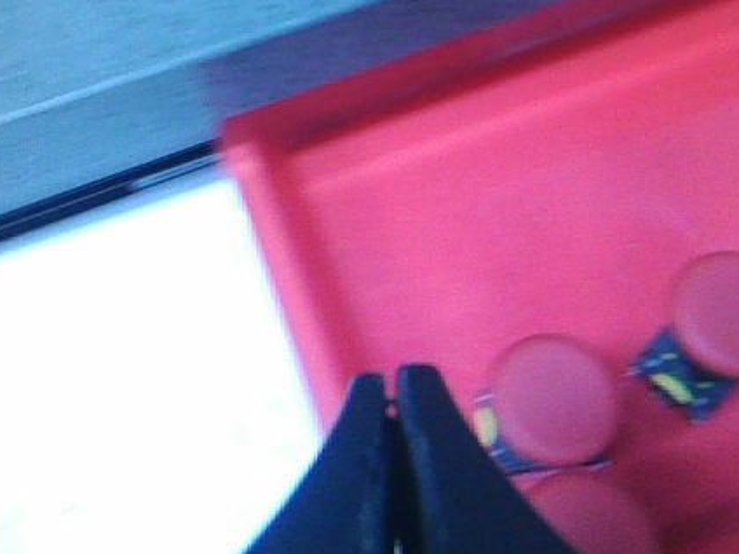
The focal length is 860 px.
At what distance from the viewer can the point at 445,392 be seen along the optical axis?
0.349 feet

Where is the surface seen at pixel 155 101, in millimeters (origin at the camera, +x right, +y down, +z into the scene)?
(-74, -61, 297)

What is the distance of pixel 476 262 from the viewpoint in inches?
13.61

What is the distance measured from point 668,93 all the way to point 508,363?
168mm

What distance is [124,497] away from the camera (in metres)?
0.336

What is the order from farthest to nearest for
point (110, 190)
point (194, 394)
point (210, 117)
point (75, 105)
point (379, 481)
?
point (110, 190) → point (194, 394) → point (210, 117) → point (75, 105) → point (379, 481)

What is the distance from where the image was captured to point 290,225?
1.105 ft

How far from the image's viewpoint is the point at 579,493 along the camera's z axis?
9.54 inches

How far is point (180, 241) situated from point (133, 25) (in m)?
0.105

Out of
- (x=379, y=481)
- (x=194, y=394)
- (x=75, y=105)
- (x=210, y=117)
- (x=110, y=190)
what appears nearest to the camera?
(x=379, y=481)

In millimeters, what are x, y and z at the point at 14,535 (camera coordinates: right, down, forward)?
(-132, 96, 336)

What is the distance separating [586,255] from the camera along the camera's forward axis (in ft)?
1.117

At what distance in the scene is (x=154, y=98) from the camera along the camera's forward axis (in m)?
0.294

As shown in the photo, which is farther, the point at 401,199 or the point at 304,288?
the point at 401,199

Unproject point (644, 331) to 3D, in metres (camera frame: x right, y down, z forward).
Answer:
(0.105, 0.021, 0.329)

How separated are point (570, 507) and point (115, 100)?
0.633ft

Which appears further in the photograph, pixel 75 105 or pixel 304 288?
pixel 304 288

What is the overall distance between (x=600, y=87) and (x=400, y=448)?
30.1cm

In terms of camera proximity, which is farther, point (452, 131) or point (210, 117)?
point (452, 131)

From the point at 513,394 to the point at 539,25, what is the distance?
0.165m

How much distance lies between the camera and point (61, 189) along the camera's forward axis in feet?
1.201

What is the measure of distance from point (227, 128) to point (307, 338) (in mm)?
88

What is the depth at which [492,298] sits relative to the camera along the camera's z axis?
34.0 centimetres
